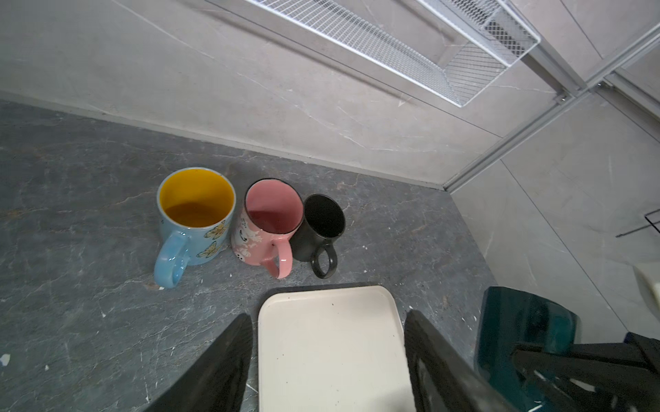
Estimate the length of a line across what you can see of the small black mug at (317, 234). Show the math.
Actual span ~ 11.8 cm
Edge pixels: (311, 263), (326, 195)
Span in pixels = sqrt((326 - 311)**2 + (263 - 195)**2) = 70 px
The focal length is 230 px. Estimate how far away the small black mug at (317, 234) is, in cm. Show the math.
Distance = focal length * actual span / span in pixels = 230 * 11.8 / 70 = 38.8 cm
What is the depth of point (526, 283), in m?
0.681
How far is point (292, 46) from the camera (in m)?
0.400
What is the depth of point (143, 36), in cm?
34.6
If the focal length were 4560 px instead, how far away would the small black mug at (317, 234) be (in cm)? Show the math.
Distance = focal length * actual span / span in pixels = 4560 * 11.8 / 70 = 768.7 cm
